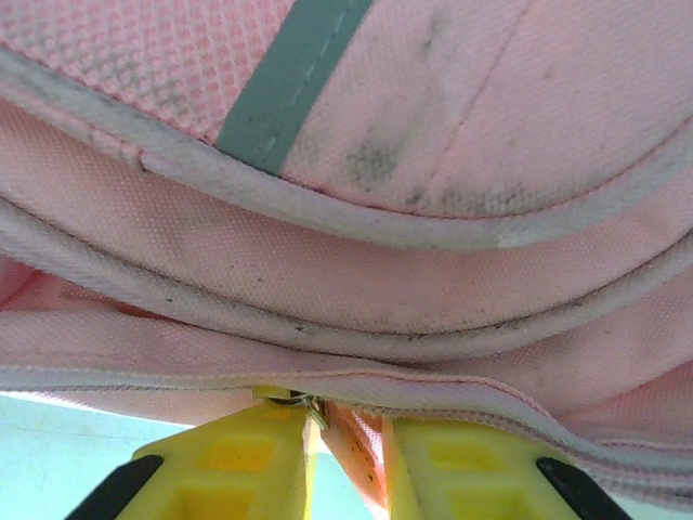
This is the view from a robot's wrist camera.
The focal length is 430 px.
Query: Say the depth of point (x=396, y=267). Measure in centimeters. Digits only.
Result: 7.1
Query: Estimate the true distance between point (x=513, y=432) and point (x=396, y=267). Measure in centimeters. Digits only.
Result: 3.5
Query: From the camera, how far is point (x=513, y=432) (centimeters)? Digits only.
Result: 7.3
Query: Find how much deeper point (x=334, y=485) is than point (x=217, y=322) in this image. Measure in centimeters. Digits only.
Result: 7.2
